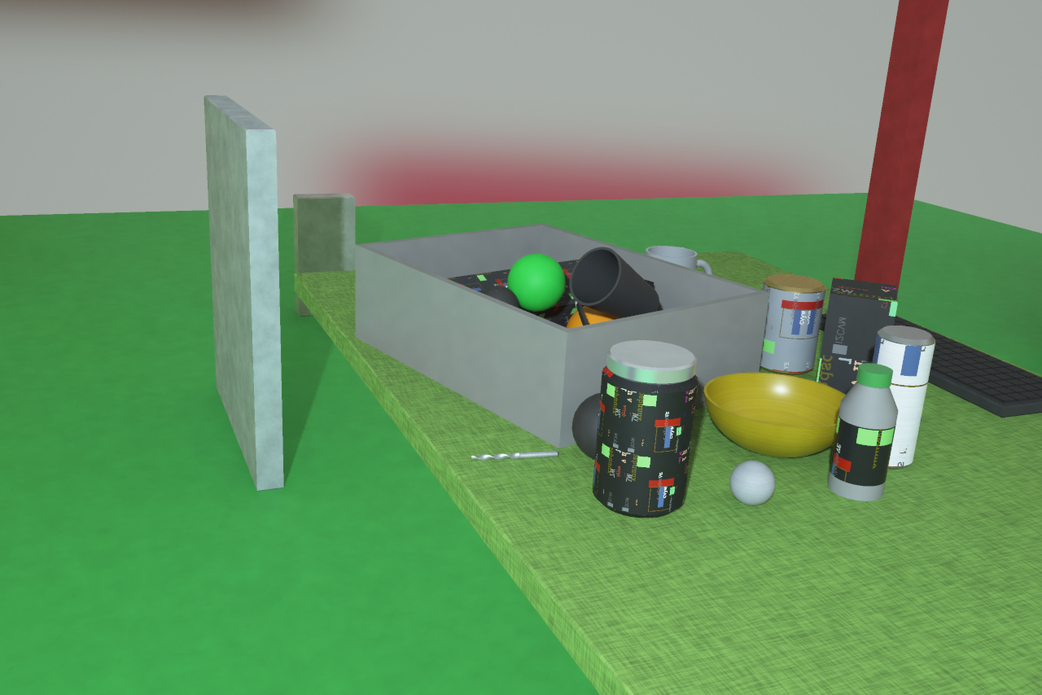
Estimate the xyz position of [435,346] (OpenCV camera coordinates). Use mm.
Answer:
(-96, -1, 1168)

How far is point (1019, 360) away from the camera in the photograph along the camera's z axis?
3662 millimetres

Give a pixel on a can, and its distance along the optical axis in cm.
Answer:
(791, 324), 123.9 cm

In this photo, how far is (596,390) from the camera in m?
1.03

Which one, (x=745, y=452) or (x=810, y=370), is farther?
(x=810, y=370)

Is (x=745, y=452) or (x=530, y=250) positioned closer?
(x=745, y=452)

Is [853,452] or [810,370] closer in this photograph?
[853,452]

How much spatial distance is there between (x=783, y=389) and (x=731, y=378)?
0.194ft

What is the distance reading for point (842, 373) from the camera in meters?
1.18

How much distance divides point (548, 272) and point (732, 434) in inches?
11.23

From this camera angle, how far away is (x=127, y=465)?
2.50 meters

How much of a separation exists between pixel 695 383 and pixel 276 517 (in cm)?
161.6

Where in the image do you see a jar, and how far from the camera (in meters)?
(645, 428), 0.859 meters

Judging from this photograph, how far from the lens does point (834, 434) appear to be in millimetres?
989

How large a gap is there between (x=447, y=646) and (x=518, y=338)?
1005 mm

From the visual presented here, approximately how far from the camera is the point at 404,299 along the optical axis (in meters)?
1.20

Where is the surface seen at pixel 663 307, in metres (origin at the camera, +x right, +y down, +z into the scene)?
(0.176, -0.050, 1.284)

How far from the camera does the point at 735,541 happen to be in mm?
861

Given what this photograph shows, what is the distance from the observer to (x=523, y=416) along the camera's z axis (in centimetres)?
105.9
